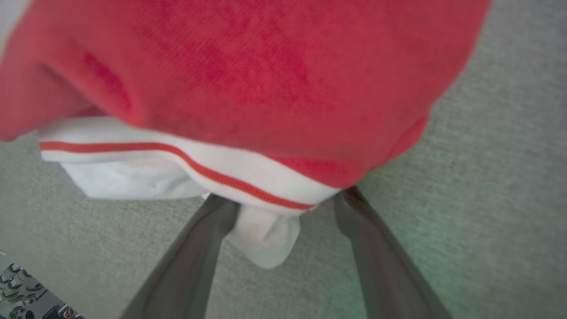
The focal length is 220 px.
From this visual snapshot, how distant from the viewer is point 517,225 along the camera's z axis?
0.242 ft
